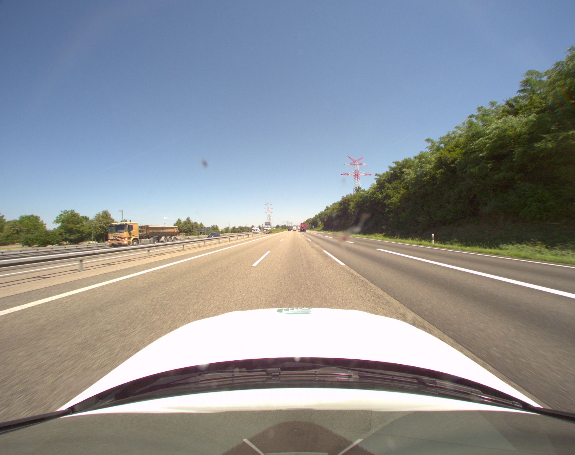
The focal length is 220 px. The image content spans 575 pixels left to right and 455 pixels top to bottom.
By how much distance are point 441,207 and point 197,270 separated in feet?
78.2

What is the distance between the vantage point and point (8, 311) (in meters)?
4.29

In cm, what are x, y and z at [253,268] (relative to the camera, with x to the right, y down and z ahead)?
(-151, 164, 854)

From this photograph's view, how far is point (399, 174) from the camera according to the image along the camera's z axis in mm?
35321

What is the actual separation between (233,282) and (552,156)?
19343mm

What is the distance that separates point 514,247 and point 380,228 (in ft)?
77.5

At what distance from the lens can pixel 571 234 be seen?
36.1 feet

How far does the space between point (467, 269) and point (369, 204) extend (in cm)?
3278

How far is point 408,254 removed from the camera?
1189cm

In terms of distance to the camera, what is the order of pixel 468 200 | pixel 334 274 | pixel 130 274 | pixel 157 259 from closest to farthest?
pixel 334 274 < pixel 130 274 < pixel 157 259 < pixel 468 200

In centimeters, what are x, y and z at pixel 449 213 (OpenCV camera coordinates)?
(1478, -118, 2013)

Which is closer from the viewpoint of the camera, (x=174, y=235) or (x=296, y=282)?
(x=296, y=282)

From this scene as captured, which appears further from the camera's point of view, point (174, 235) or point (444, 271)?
point (174, 235)

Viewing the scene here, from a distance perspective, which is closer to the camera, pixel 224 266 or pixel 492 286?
pixel 492 286

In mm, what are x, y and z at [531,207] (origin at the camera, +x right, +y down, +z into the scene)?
(14577, -1110, 13054)

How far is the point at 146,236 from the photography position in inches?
1213

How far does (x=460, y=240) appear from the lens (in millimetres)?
16886

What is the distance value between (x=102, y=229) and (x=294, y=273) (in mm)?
60904

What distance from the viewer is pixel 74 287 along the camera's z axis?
6166 mm

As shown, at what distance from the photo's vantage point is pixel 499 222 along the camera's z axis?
50.1 ft

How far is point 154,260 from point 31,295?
20.2 ft

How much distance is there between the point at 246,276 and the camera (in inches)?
281

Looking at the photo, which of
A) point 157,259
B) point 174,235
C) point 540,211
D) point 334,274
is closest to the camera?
point 334,274
